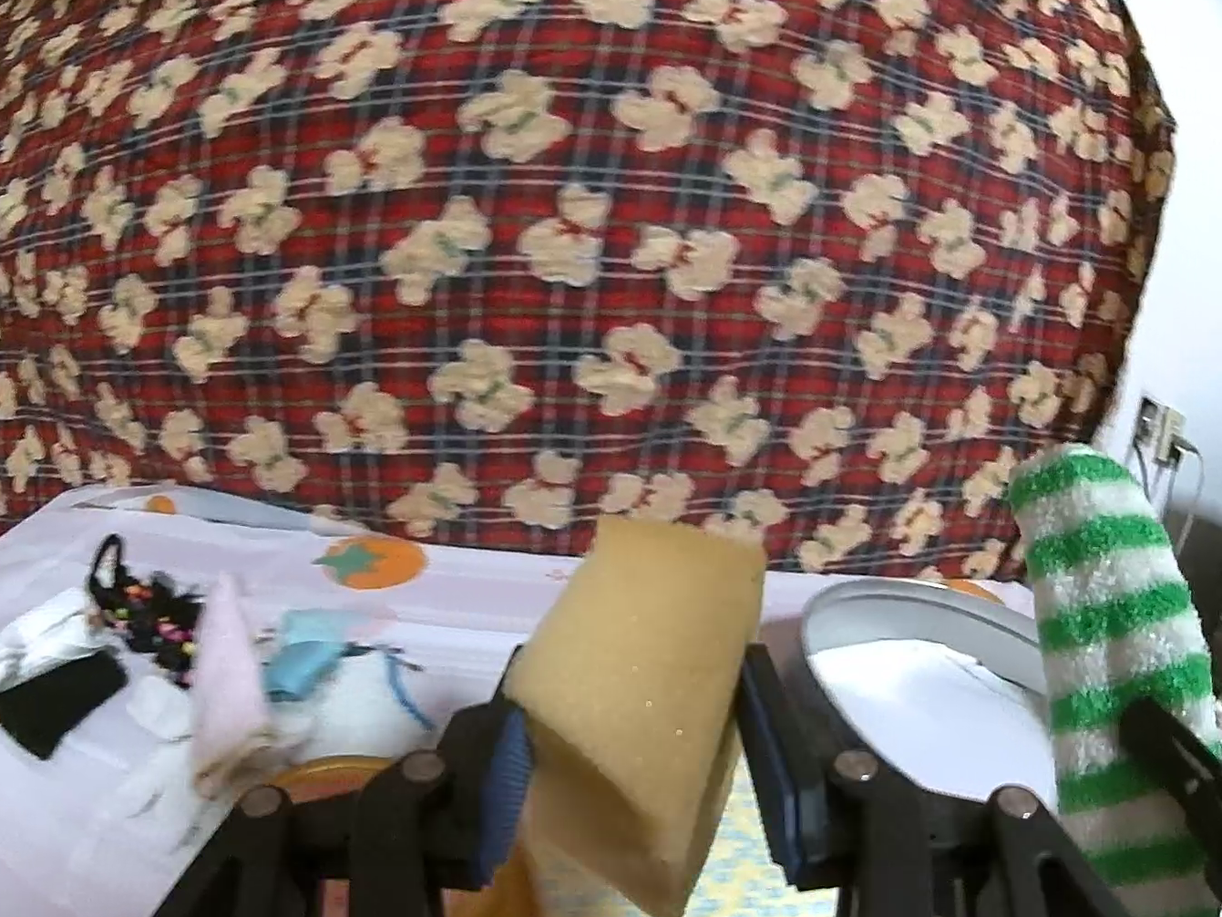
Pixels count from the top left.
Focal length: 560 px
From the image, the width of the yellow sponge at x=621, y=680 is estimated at 4 centimeters.
